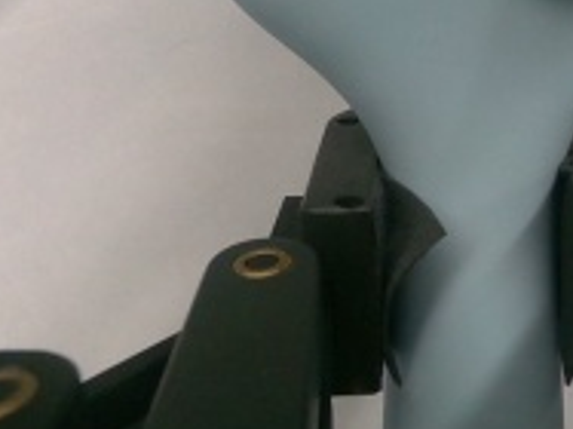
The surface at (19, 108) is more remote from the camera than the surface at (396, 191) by 10 centimeters.
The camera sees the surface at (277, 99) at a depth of 18 centimeters.
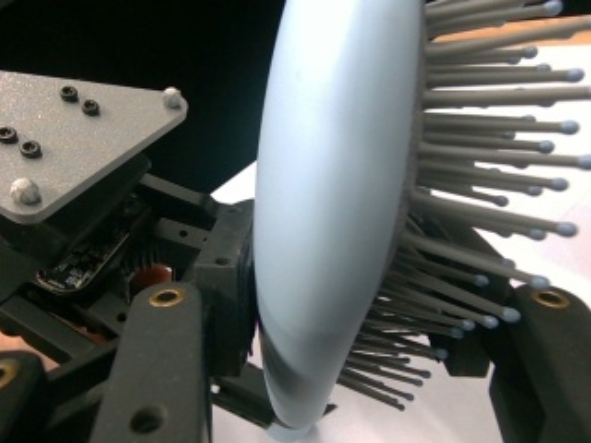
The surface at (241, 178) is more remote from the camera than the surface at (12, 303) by 39 centimeters.
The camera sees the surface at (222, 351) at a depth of 8 centimeters.
